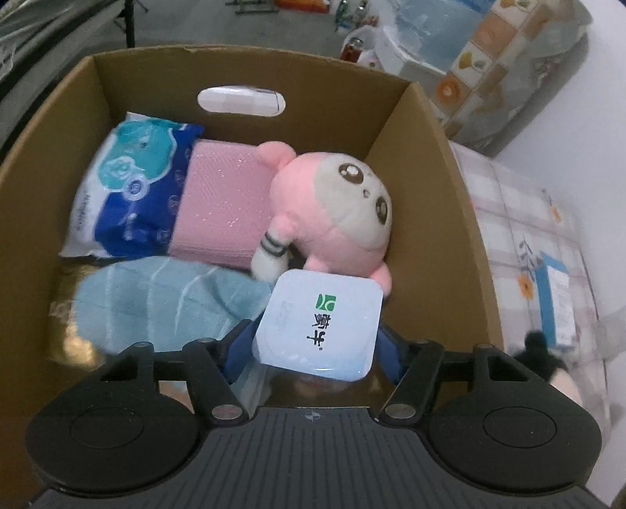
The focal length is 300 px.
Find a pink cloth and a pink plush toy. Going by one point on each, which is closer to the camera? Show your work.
Pink cloth: pixel (225, 212), depth ≈ 20.6 cm
Pink plush toy: pixel (331, 205), depth ≈ 17.9 cm
Depths: 17.9 < 20.6
Closer: pink plush toy
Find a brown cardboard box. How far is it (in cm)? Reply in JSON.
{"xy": [375, 117], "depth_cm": 23.8}
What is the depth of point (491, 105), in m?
0.49
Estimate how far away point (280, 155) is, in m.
0.19
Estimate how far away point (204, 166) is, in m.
0.21
